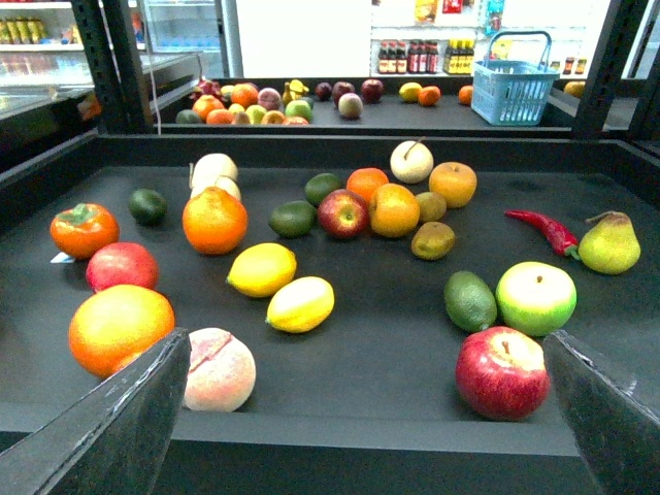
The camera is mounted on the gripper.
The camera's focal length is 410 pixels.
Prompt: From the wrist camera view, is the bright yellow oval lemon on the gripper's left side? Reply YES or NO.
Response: YES

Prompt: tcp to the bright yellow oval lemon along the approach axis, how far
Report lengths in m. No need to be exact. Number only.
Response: 0.37

